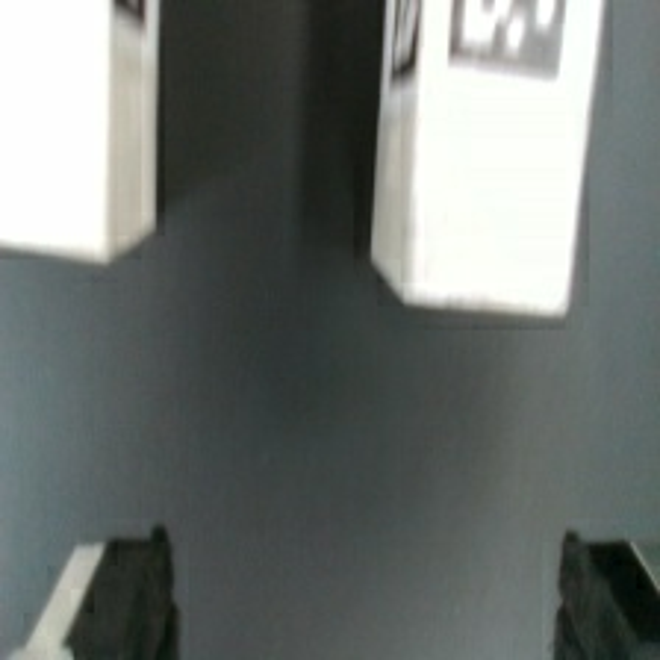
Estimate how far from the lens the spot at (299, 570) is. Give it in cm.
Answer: 12 cm
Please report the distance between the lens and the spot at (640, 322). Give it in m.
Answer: 0.12 m
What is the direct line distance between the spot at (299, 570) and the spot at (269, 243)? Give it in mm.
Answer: 47 mm
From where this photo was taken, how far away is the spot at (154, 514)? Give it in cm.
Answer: 11 cm
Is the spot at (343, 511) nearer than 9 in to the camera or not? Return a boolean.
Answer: true
